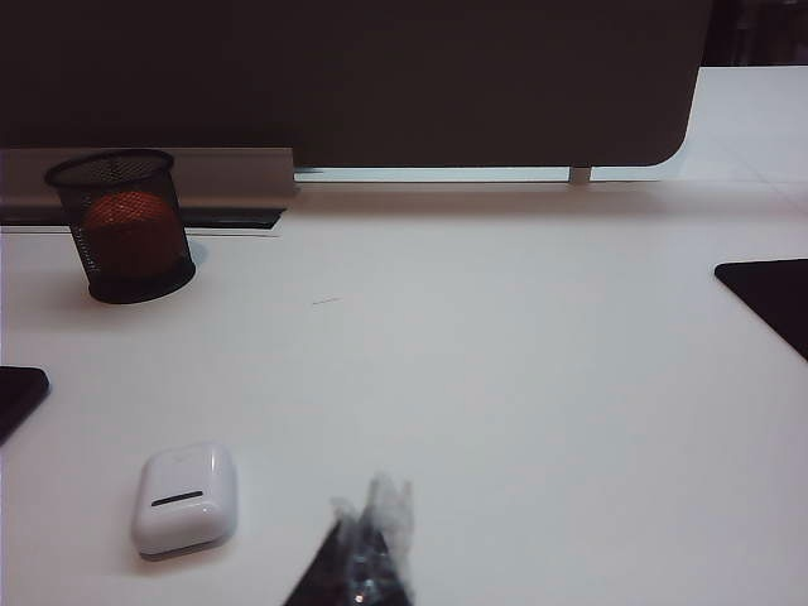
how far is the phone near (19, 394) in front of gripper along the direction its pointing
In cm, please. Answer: Approx. 19.9 centimeters.
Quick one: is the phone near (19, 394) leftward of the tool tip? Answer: yep
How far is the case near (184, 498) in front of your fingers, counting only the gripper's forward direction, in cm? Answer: Something like 11.1 centimeters.
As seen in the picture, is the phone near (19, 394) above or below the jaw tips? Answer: In the picture, the phone near (19, 394) is above the jaw tips.
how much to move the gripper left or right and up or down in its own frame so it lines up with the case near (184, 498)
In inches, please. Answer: You'd move 3.8 inches to the left and 5.1 inches down.
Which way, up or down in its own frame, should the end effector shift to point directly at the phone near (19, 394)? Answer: Move the gripper down.
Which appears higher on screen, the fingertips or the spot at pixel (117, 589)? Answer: The fingertips are higher in the photo.
